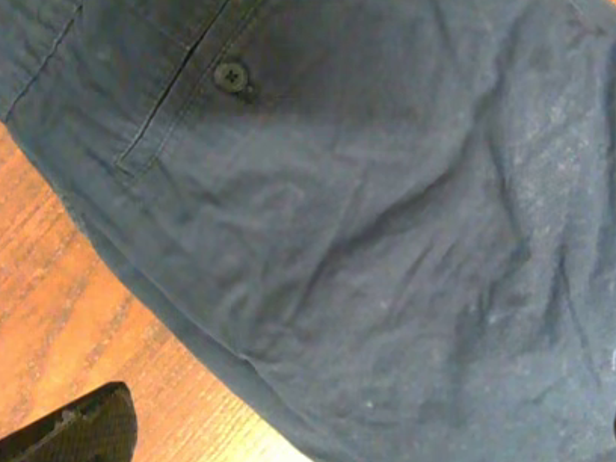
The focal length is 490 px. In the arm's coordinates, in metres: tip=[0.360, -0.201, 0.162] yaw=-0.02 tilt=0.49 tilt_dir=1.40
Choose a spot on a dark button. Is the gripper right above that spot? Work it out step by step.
Dark button: at (230, 76)
Going straight down, the gripper lands at: (348, 327)
Error right in the picture ≈ -0.057 m
Error up in the picture ≈ 0.122 m
Picture right, in the arm's axes = (cos(yaw), sin(yaw)) = (cos(-0.02), sin(-0.02)) = (1.000, -0.020)
Picture up, in the arm's axes = (-sin(yaw), cos(yaw)) = (0.020, 1.000)
Move = error right · picture right + error up · picture up = -0.057 · (1.000, -0.020) + 0.122 · (0.020, 1.000) = (-0.055, 0.123) m
New position = tip + move = (0.360, -0.201) + (-0.055, 0.123) = (0.305, -0.078) m
Length of the move = √((-0.055)² + 0.123²) = 0.135 m
Lined up (within 0.02 m)? 0.135 ≥ 0.02, so no
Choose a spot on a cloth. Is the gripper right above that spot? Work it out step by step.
Cloth: at (467, 228)
Going straight down, the gripper lands at: (348, 327)
Error right in the picture ≈ 0.060 m
Error up in the picture ≈ 0.050 m
Picture right, in the arm's axes = (cos(yaw), sin(yaw)) = (cos(-0.02), sin(-0.02)) = (1.000, -0.020)
Picture up, in the arm's axes = (-sin(yaw), cos(yaw)) = (0.020, 1.000)
Move = error right · picture right + error up · picture up = 0.060 · (1.000, -0.020) + 0.050 · (0.020, 1.000) = (0.061, 0.049) m
New position = tip + move = (0.360, -0.201) + (0.061, 0.049) = (0.421, -0.152) m
Length of the move = √(0.061² + 0.049²) = 0.078 m
Lined up (within 0.02 m)? 0.078 ≥ 0.02, so no
